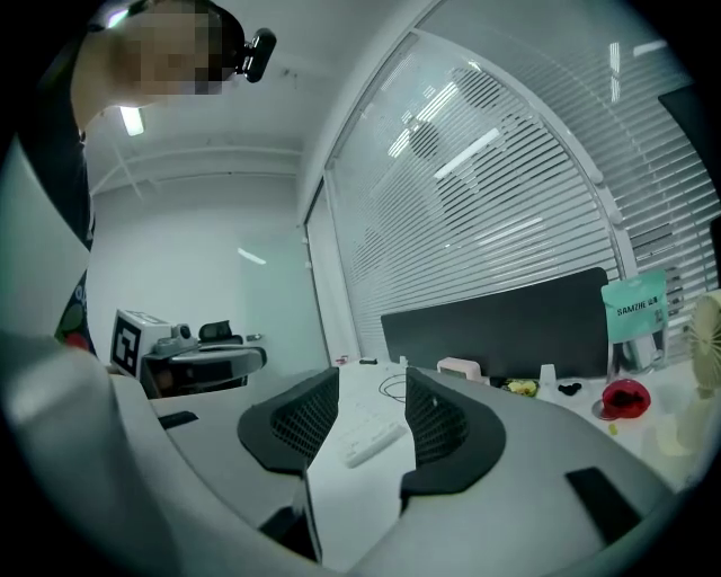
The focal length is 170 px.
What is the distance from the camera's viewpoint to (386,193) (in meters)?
0.765

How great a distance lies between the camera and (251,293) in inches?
68.55

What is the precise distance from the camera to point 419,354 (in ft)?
2.026

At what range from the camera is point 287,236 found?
2.043 meters

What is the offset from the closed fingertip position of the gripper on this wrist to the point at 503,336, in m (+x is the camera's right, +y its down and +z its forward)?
(0.359, 0.073, 0.248)

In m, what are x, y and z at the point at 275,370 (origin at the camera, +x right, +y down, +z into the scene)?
(-1.002, 0.935, 1.674)

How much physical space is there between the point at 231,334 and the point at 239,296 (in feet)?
1.934

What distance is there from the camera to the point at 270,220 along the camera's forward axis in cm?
199.4

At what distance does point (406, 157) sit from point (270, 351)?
2078 millimetres

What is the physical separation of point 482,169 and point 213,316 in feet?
7.952

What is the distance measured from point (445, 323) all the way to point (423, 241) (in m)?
0.321

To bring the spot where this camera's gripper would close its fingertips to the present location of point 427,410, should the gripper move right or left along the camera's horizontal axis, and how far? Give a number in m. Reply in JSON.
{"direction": "right", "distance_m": 0.040}

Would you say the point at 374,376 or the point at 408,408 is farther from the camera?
the point at 374,376

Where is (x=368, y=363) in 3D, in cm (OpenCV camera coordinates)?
(2.3, 41.2, 87.1)

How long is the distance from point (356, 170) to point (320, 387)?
3.913 ft

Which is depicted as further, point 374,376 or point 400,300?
point 400,300

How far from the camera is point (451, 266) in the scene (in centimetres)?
54.1

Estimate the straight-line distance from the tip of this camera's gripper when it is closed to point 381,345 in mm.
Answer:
879

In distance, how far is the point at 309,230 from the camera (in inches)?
80.63

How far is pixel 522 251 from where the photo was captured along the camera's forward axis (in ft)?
1.124

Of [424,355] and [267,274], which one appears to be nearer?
[424,355]

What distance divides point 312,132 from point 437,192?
2.005 m

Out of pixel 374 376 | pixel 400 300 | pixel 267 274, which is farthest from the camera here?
pixel 267 274

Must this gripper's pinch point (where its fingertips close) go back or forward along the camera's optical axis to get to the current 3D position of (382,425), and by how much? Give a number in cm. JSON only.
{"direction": "forward", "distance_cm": 20.9}

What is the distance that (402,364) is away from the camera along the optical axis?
0.691 metres

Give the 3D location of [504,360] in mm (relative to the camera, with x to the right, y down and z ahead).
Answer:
(365, 191, 351)

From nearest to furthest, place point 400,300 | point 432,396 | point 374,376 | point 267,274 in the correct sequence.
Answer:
point 432,396
point 374,376
point 400,300
point 267,274
